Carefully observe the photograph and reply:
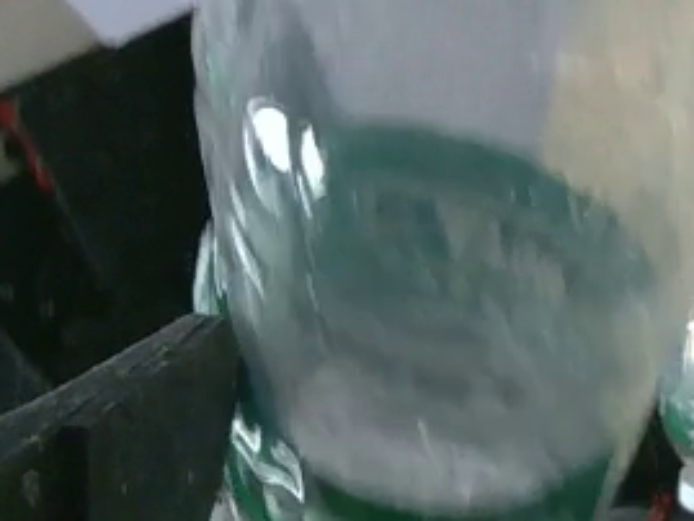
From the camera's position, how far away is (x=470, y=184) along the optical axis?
4.38 inches

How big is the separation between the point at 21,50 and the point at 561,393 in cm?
16.3

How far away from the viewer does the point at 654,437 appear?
723mm

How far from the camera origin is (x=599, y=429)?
12.7 cm

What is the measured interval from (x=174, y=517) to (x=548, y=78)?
0.215 ft

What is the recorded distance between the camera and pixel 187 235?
254 mm

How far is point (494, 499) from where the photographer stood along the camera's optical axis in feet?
0.43

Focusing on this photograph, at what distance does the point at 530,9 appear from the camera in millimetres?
104

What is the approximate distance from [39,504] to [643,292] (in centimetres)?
6.1

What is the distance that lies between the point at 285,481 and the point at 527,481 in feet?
0.10

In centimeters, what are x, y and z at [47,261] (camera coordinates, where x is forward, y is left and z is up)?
(25.2, 6.1, 0.0)

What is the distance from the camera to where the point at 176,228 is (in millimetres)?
252

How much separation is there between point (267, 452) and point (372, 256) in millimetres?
35

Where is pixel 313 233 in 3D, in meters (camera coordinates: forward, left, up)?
(0.119, 0.003, 0.003)

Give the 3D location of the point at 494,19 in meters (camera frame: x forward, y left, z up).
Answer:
(0.105, -0.014, 0.023)

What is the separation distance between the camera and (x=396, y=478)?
130 millimetres

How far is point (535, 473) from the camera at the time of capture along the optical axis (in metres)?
0.13
